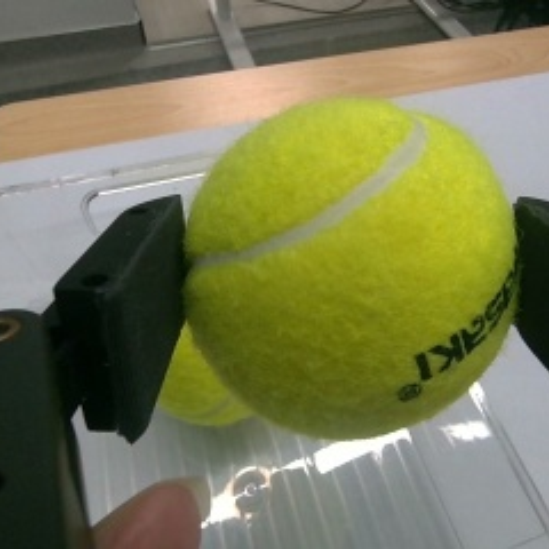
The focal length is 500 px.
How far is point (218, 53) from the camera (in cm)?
165.7
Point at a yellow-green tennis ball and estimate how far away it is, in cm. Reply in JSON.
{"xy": [351, 287], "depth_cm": 6.8}
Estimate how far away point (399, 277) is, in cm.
6.8
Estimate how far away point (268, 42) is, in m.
1.718
